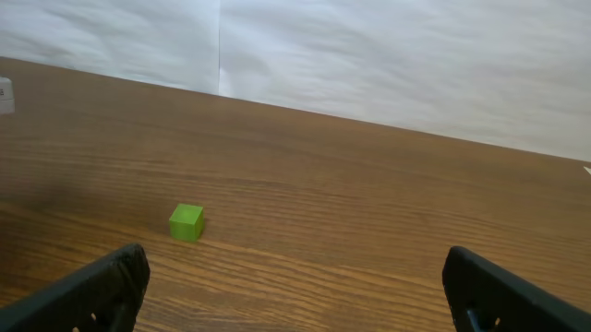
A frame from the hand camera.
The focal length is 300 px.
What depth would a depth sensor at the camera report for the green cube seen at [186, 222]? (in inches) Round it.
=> 12 inches
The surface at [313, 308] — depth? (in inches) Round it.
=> 11 inches
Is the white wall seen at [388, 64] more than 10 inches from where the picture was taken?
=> yes
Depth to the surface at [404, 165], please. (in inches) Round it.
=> 20 inches
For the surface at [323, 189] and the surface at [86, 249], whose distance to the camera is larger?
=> the surface at [323, 189]
